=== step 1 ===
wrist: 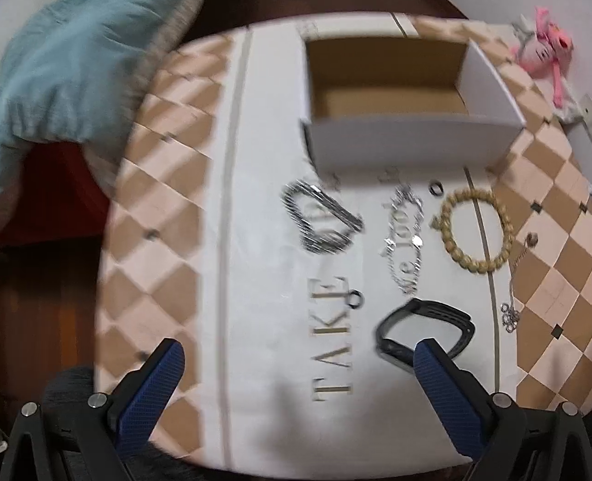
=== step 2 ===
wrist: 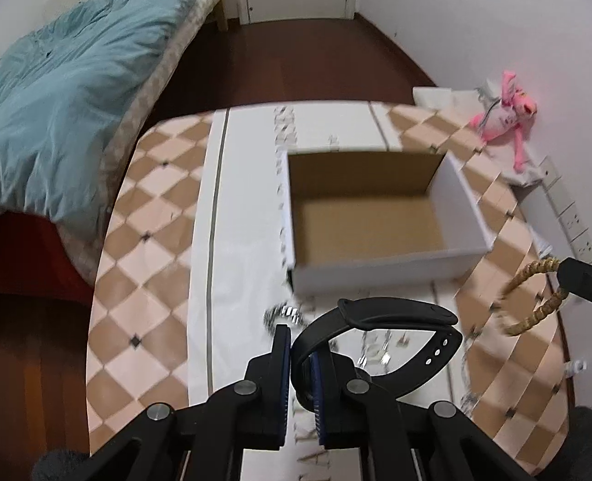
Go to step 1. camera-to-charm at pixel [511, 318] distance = 17.6 cm.
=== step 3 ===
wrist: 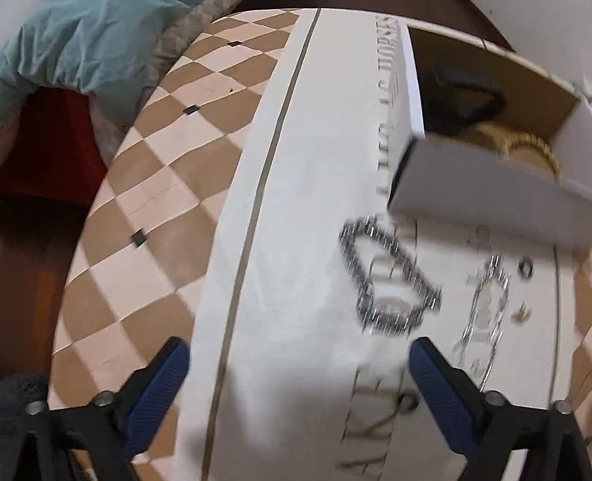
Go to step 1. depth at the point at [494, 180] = 21.5 cm.
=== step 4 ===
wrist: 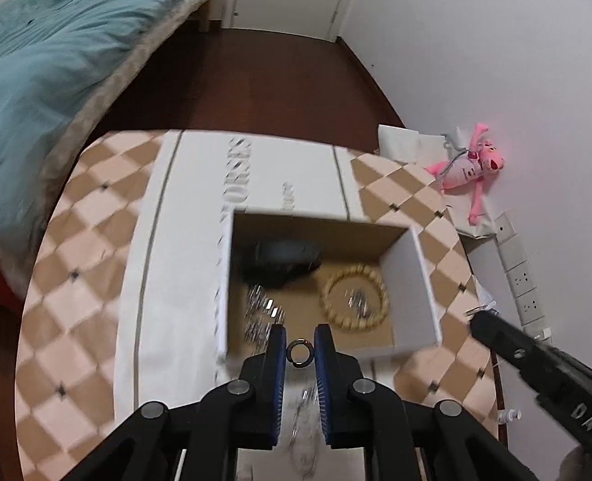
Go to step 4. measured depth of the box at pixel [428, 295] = 22.8 cm.
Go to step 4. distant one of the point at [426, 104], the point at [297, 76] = The point at [297, 76].
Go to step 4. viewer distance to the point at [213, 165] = 33.8 cm.
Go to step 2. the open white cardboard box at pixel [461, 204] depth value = 24.5 cm.
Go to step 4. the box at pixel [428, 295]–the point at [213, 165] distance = 28.6 cm.
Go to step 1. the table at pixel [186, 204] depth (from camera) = 25.7 cm.
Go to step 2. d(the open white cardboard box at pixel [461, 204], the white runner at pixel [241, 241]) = 23.0 cm.
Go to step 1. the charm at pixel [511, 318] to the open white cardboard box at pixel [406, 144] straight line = 16.6 cm.
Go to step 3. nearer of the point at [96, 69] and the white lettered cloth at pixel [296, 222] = The white lettered cloth at pixel [296, 222].
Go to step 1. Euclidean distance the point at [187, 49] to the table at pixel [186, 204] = 31.1 cm.
